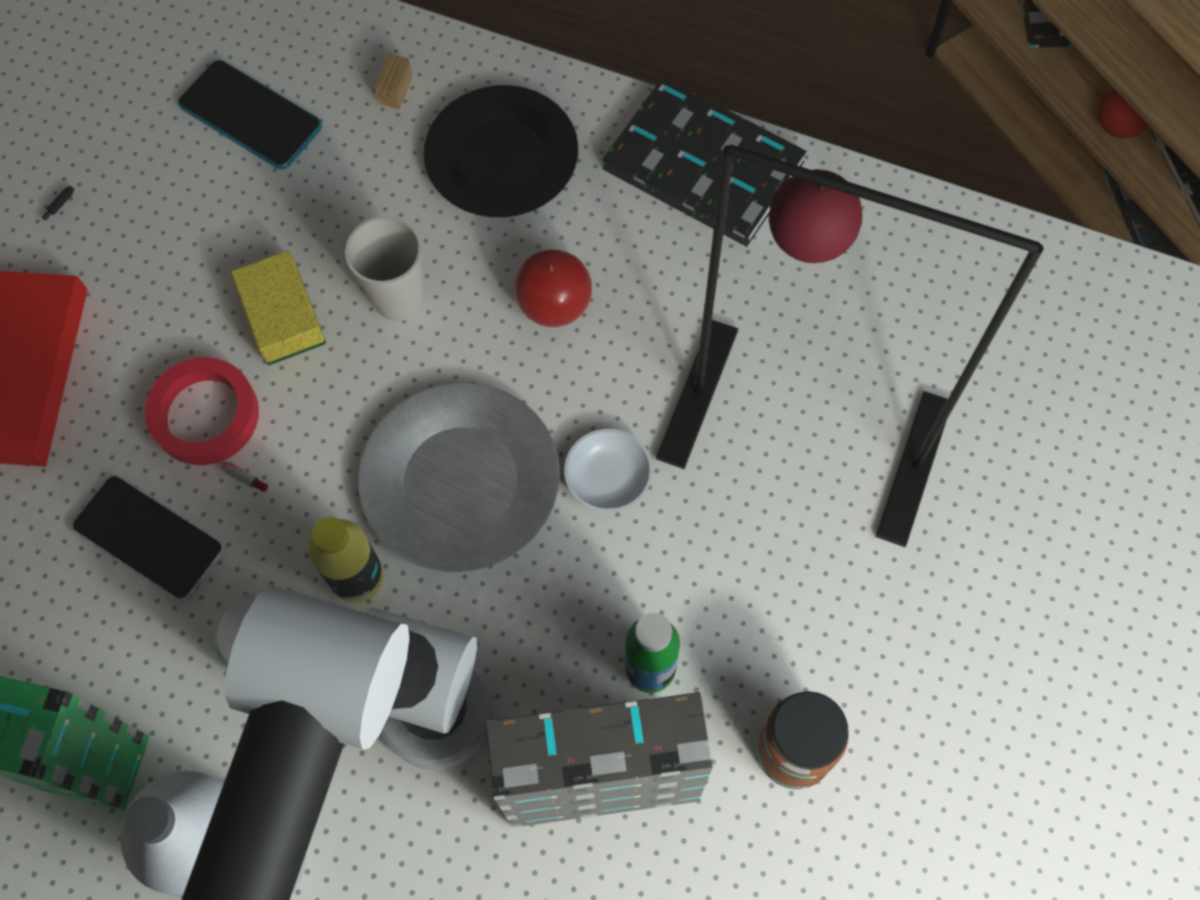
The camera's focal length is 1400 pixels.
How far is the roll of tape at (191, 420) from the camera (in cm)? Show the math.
Physical span: about 10.6 cm
Endpoints: (163, 449), (240, 372)
Apparent span = sqrt((240 - 163)^2 + (449 - 372)^2) = 109 px
Depth = focal length * physical span / apparent span = 1400 * 10.6 / 109 = 136.1 cm
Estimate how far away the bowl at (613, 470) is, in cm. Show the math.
Physical span: about 8.5 cm
Endpoints: (564, 470), (652, 470)
Apparent span = 652 - 564 = 88 px
Depth = focal length * physical span / apparent span = 1400 * 8.5 / 88 = 135.2 cm
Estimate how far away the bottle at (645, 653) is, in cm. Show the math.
Physical span: about 4.5 cm
Endpoints: (625, 653), (678, 653)
Apparent span = 678 - 625 = 53 px
Depth = focal length * physical span / apparent span = 1400 * 4.5 / 53 = 118.9 cm
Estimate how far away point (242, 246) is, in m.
1.47
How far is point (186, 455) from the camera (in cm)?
136.2
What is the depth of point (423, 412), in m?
1.39
